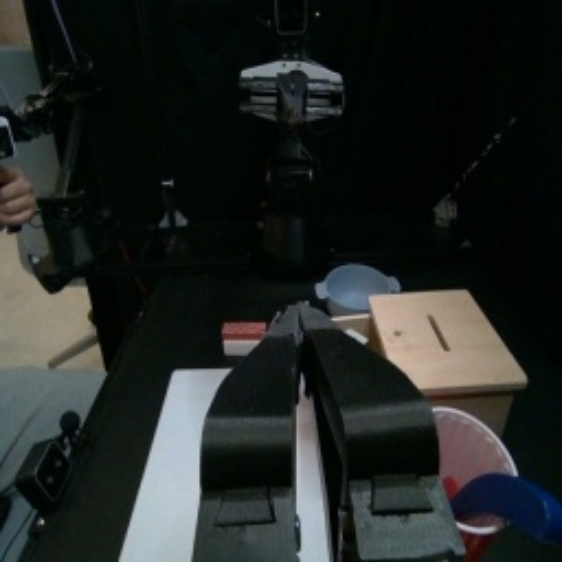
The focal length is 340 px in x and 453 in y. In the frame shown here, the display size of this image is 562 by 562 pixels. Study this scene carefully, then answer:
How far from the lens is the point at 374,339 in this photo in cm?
46.0

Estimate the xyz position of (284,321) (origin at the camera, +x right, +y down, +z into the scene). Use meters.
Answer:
(0.000, 0.011, 0.124)

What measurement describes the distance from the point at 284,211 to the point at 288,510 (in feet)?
1.973

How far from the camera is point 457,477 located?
33.7 cm

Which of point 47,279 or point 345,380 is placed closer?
point 345,380

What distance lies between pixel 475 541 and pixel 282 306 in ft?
1.443

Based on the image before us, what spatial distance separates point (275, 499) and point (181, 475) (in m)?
0.391

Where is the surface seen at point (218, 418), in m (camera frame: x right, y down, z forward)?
(-0.014, 0.022, 0.074)

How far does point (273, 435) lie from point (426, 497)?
3.2cm

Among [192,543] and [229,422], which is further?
[192,543]

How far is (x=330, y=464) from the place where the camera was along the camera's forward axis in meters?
0.106

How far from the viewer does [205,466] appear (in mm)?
70

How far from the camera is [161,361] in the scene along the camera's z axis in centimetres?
55.1

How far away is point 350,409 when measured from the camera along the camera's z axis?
76 millimetres

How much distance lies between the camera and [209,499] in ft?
0.228

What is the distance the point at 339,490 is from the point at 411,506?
1.38 inches

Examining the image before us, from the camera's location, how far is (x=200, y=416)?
0.475m

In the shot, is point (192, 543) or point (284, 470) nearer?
point (284, 470)

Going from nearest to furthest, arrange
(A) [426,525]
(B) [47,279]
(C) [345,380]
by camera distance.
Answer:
1. (A) [426,525]
2. (C) [345,380]
3. (B) [47,279]

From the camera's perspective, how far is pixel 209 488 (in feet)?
0.230

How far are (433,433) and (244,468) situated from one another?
0.040 meters

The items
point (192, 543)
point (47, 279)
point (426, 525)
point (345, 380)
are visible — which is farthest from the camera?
point (47, 279)

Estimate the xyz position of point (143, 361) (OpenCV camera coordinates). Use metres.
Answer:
(-0.225, 0.096, 0.551)
